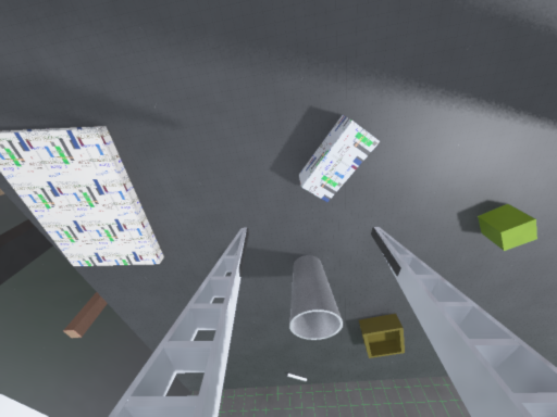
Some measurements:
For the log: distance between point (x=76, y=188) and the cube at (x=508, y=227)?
54.4 cm
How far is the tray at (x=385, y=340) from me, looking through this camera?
47.1 cm
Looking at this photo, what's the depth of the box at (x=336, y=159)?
22.2 cm
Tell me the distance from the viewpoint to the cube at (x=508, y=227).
27.0 cm
